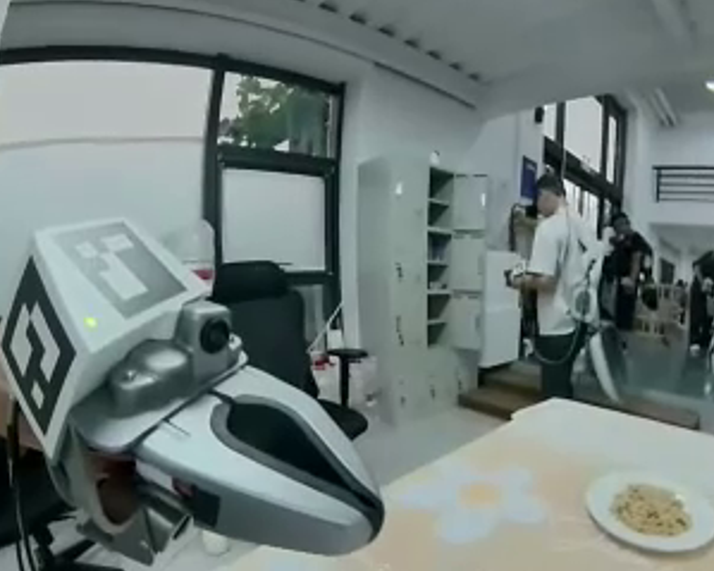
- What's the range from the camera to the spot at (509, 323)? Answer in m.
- Approximately 2.972 m
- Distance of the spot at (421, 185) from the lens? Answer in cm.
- Approximately 260.0 cm
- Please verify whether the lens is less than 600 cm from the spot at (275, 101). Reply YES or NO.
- YES
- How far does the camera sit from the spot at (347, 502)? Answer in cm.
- Approximately 14.0 cm
